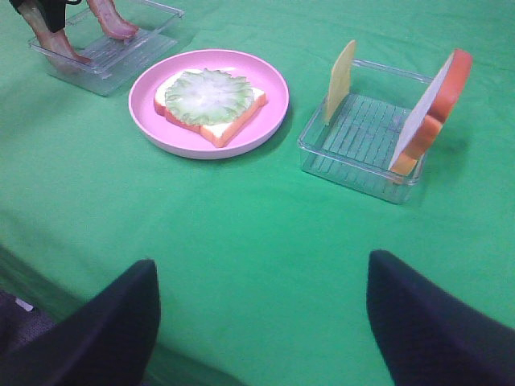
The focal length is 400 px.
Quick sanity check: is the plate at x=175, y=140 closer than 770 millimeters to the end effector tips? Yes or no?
yes
